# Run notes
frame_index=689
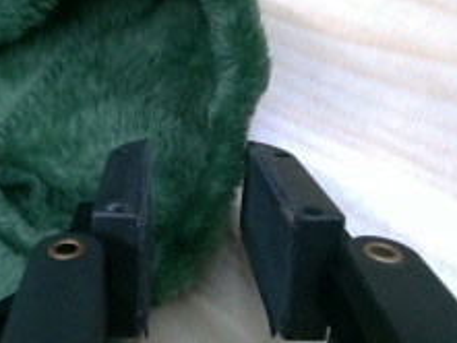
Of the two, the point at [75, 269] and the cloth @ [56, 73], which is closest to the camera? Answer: That's the point at [75, 269].
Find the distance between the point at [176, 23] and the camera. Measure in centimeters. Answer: Close to 11.8 centimetres.
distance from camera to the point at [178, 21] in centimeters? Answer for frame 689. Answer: It's 11.8 centimetres away.
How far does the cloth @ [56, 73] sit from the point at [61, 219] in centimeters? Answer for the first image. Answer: The distance is about 4.4 centimetres.
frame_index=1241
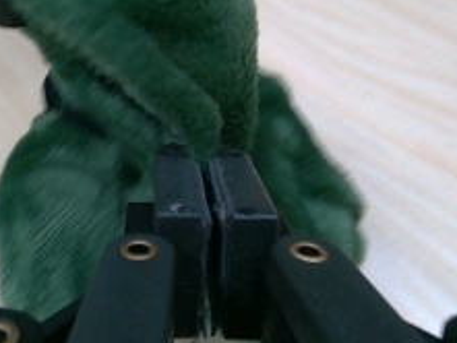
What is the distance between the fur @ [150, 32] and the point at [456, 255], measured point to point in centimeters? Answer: They're about 16.9 centimetres apart.
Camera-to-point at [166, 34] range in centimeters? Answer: The camera is 9.1 centimetres from the point at [166, 34].
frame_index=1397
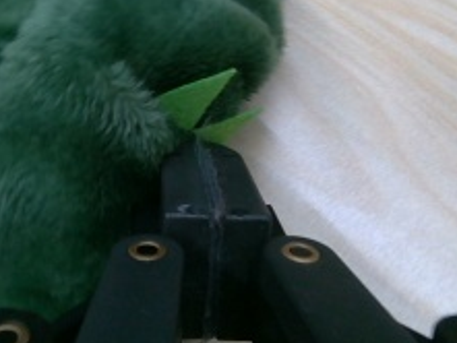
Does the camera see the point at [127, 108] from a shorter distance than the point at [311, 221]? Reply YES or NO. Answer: YES
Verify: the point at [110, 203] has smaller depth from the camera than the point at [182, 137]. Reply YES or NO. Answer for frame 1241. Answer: NO
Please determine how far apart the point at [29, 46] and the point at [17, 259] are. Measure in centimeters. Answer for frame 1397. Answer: Best guess: 4.0 centimetres.
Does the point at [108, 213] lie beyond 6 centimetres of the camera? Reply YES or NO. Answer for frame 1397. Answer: YES
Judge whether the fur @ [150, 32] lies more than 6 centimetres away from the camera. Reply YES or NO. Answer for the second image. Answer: YES
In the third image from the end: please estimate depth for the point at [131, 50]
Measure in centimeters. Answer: Roughly 12.1 centimetres.
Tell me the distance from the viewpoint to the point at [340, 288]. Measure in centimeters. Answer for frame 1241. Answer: 6.5 centimetres or so.
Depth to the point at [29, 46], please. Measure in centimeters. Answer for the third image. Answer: I'd estimate 8.1 centimetres.
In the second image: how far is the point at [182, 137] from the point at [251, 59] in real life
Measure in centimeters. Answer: 2.6 centimetres
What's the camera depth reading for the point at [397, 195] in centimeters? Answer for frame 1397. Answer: About 13.5 centimetres.
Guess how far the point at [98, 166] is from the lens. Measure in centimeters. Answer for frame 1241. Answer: Somewhere near 12.1 centimetres.
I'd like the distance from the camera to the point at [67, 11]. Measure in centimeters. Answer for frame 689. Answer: I'd say 12.1 centimetres.
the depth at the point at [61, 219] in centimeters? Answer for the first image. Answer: Somewhere near 10.2 centimetres.
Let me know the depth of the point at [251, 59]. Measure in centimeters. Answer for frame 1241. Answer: About 10.6 centimetres.
